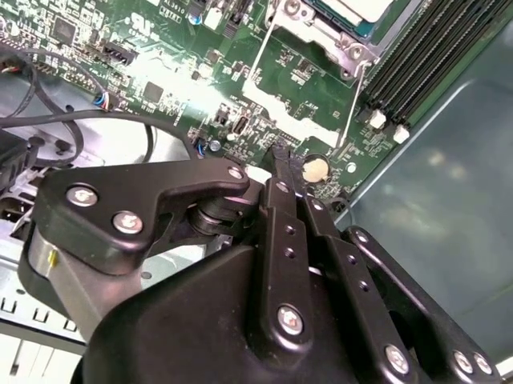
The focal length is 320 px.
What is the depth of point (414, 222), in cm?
18.5
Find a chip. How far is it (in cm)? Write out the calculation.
Position in the image: (62, 32)
Endpoints: (59, 40), (68, 21)
Size in pixels = √((68 − 59)² + (40 − 21)²) = 21 px
Real size ≈ 1.2 cm
Distance = focal length × real size / size in pixels = 320 × 1.2 / 21 = 18.3 cm
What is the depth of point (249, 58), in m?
0.194
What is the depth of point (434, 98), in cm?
20.8
